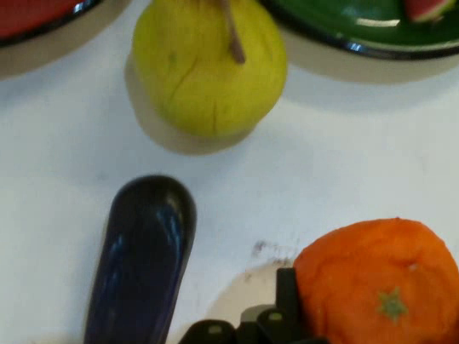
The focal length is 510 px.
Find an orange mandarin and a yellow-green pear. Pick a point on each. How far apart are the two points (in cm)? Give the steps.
Orange mandarin: pixel (383, 294), depth: about 14.8 cm
Yellow-green pear: pixel (209, 69), depth: about 22.7 cm
Offset in the image plane: about 10.4 cm
Depth offset = 22.7 - 14.8 = 7.9 cm
Distance = sqrt(offset in the image plane^2 + depth offset^2) = sqrt(10.4^2 + 7.9^2) = 13.1 cm
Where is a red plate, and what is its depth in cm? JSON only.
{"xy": [34, 17], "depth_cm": 24.9}
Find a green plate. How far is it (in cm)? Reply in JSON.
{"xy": [400, 38], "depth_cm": 29.6}
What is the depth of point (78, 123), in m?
0.277
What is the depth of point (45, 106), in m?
0.276
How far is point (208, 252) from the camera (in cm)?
27.4
